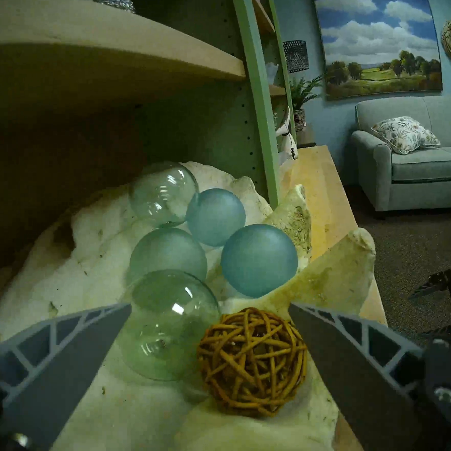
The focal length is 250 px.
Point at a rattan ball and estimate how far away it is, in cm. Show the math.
Location: (253, 355)
Endpoints: (222, 315), (283, 404)
Apparent span = √((283 - 222)² + (404 - 315)²) = 108 px
Physical span ≈ 7.2 cm
Depth = focal length · physical span / apparent span = 250 · 7.2 / 108 = 16.7 cm
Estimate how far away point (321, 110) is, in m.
2.40
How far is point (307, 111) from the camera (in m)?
2.44
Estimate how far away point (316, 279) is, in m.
0.20
